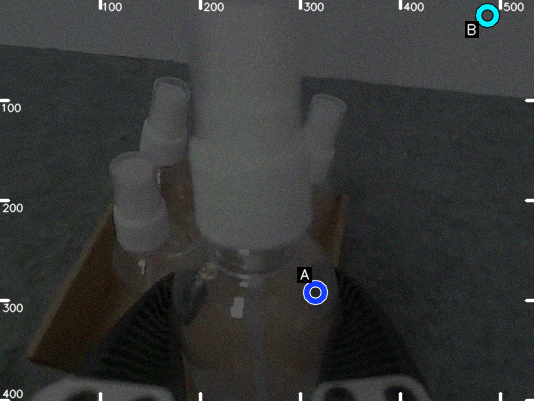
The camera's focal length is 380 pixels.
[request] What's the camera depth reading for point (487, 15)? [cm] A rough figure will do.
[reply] 35 cm
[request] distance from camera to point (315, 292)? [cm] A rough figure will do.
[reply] 9 cm
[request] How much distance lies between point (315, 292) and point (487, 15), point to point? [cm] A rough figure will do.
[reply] 37 cm
